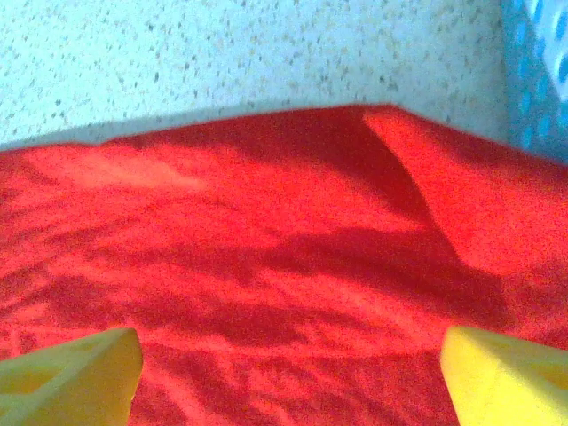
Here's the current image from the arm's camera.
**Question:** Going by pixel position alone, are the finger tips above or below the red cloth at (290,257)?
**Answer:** below

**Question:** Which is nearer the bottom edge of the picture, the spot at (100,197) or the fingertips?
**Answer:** the fingertips

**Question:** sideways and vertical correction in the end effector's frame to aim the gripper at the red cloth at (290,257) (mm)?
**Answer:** 1 right; 24 down

